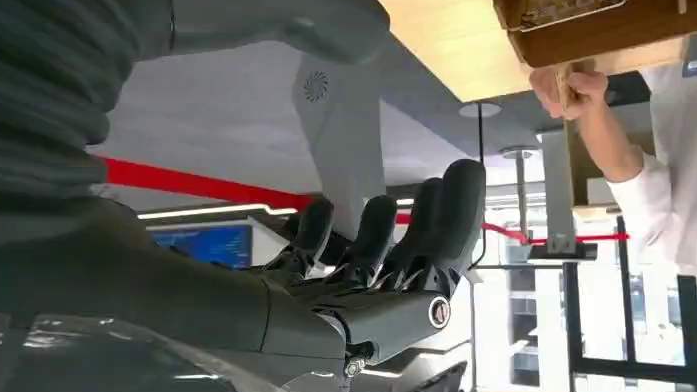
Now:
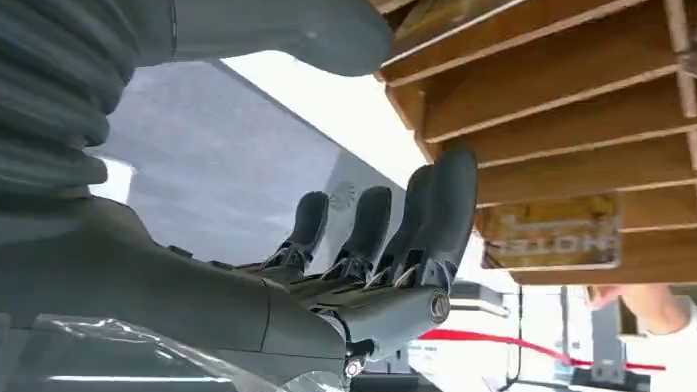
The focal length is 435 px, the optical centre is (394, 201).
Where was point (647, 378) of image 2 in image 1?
[595, 246]
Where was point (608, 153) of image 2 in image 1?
out of view
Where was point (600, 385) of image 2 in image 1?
[554, 256]
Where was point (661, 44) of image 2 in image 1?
out of view
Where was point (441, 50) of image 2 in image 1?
out of view
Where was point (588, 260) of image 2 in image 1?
[603, 5]
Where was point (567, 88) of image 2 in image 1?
out of view
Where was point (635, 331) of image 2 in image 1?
[586, 201]
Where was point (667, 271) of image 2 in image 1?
[648, 34]
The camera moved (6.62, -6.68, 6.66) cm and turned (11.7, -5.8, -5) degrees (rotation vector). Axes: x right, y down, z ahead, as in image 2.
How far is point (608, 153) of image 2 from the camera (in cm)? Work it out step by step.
Same point in image 1: out of view, so can't triangulate
Estimated depth ≈ 17.8 cm
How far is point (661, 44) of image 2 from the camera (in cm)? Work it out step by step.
Same point in image 1: out of view, so can't triangulate
Estimated depth ≈ 13.6 cm
